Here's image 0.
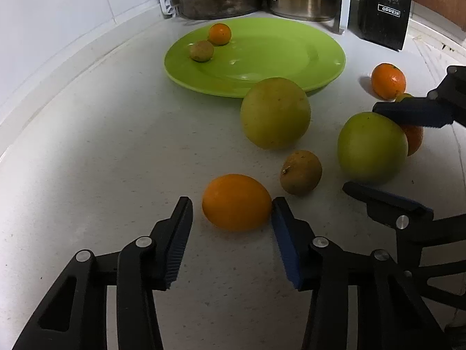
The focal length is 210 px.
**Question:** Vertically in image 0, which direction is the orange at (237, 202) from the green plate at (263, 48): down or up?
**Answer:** down

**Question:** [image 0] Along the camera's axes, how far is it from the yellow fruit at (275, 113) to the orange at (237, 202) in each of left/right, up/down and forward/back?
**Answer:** left: 24mm, then down: 49mm, then back: 23mm

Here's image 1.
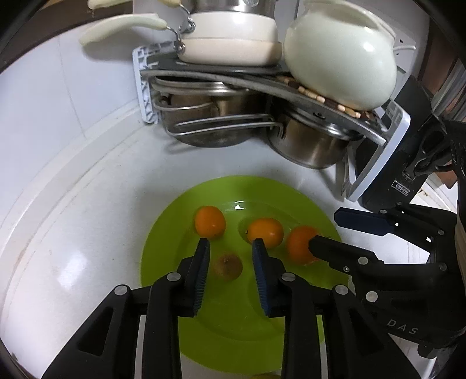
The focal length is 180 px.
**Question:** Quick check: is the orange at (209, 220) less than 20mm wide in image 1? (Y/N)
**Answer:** N

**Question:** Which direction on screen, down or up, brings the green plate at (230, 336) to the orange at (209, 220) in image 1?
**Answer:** up

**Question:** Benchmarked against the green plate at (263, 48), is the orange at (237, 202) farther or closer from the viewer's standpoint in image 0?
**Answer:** closer

